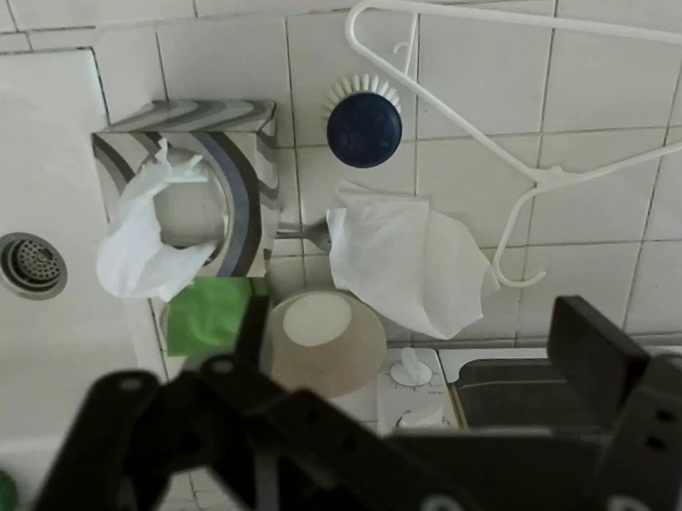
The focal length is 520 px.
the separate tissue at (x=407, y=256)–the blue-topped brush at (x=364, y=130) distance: 163 mm
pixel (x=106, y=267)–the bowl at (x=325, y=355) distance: 294 mm
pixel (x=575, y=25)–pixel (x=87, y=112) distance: 428 mm
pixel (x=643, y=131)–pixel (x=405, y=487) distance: 503 mm
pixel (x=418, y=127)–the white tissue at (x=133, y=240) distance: 278 mm
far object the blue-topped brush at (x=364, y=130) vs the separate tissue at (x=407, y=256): the separate tissue
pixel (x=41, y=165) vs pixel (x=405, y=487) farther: pixel (x=41, y=165)
